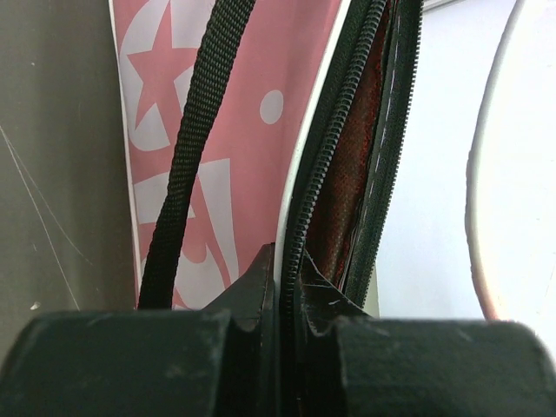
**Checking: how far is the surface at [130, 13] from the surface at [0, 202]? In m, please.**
My estimate is 0.150 metres.

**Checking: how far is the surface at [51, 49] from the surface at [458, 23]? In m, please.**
My estimate is 0.650 metres.

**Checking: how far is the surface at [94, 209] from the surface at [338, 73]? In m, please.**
My estimate is 0.190 metres.

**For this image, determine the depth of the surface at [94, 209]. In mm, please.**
224 millimetres, roughly.

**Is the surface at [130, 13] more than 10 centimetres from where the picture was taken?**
Yes

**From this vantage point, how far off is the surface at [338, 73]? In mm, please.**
About 105 millimetres.

